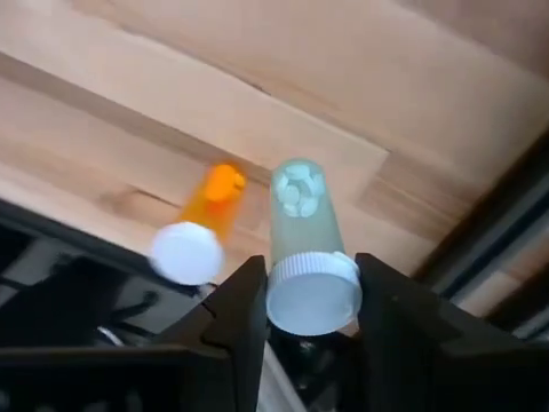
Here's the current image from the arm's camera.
camera to the orange bottle at pixel (205, 220) longer than camera to the pale blue-green medicine bottle at pixel (304, 258)?
A: No
B: Yes
B: Yes

What is the direct line distance between the pale blue-green medicine bottle at pixel (304, 258) and the orange bottle at pixel (205, 220)?
A: 10.9 centimetres
B: 6.5 centimetres
B: 6.5 centimetres

Estimate depth: the point at (215, 256).
A: 14.1 centimetres
B: 9.2 centimetres
A: 14.1 centimetres

How far does the point at (375, 261) lie from the point of view of this shot?
A: 5.6 centimetres
B: 1.8 centimetres
C: 9.8 centimetres
D: 3.2 centimetres
C: 9.8 centimetres

Report the depth value at the point at (196, 193).
A: 17.5 centimetres
B: 27.6 centimetres
C: 11.1 centimetres
D: 7.0 centimetres
A: 17.5 centimetres

